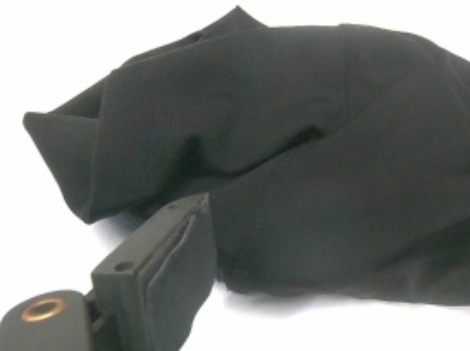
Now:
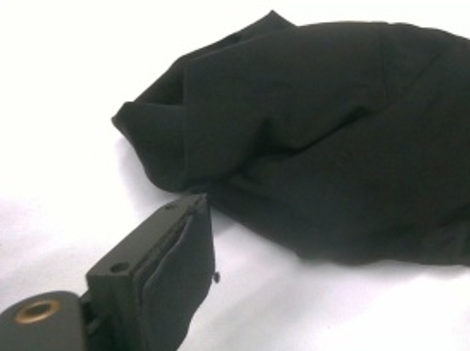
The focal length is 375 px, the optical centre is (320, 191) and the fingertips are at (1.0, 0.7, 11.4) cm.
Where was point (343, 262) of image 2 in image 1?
[282, 296]
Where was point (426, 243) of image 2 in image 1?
[383, 274]
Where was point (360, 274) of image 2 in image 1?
[310, 307]
